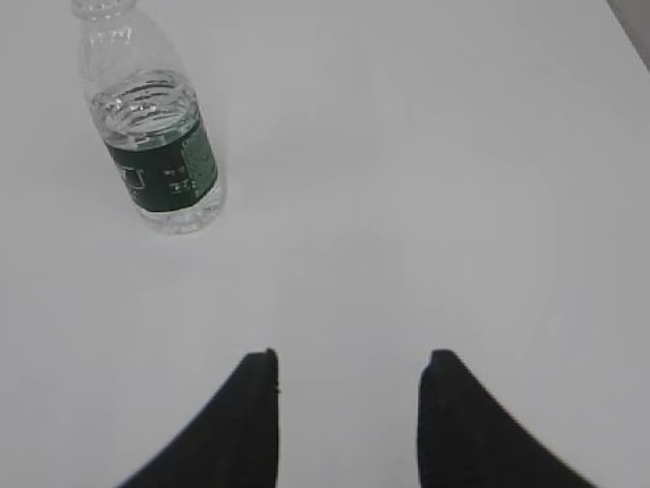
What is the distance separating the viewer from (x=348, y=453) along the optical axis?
338mm

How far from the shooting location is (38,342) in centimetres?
38.9

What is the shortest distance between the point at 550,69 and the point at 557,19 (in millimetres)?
73

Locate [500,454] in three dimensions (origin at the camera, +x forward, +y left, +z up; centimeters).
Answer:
(8.1, -2.2, -2.6)

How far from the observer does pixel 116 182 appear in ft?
1.536

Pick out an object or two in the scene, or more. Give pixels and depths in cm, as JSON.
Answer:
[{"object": "bottle", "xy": [150, 108], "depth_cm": 36.7}]

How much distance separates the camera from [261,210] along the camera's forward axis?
17.56 inches

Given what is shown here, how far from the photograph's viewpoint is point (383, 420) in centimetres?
34.9

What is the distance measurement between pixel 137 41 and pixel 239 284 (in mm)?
153

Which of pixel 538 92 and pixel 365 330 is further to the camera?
pixel 538 92

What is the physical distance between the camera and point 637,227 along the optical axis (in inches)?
16.61

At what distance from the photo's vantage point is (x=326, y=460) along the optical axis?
13.24 inches

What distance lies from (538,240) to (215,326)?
21.3 centimetres

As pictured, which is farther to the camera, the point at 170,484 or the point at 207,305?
the point at 207,305

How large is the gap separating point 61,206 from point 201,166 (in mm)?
117

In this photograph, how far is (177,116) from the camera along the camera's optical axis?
1.233 ft

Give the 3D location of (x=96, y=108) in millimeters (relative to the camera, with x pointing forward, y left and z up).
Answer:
(366, 127, 75)

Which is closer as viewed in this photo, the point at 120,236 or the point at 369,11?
the point at 120,236
